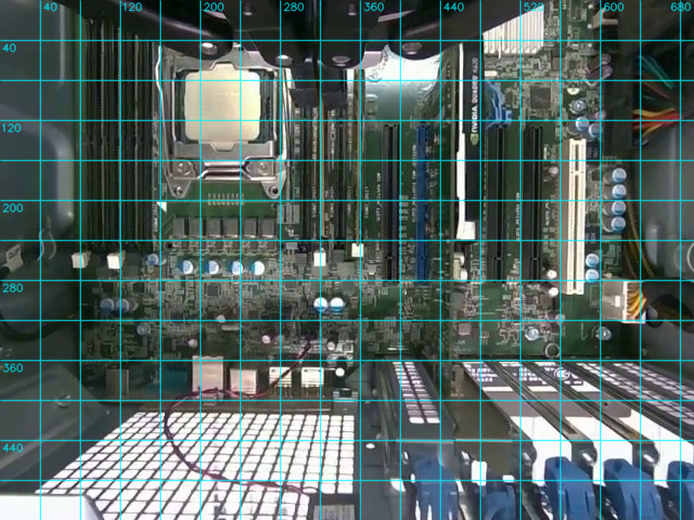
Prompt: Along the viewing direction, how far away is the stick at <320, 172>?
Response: 24.9 cm

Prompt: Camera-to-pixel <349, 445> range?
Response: 18.2 cm

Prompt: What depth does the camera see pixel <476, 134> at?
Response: 18.0 cm

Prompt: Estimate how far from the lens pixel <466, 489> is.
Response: 13.8 cm

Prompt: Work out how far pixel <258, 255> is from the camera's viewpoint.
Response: 25.2 cm

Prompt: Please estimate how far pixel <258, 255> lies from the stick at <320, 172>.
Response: 6.0 cm

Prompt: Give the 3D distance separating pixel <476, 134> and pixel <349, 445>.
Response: 14.2 cm

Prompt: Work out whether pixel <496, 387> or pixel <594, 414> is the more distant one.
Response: Pixel <496, 387>

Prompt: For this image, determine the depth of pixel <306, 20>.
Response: 11.2 cm

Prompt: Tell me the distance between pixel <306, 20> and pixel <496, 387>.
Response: 17.4 cm

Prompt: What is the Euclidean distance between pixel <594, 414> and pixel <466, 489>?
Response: 6.7 cm

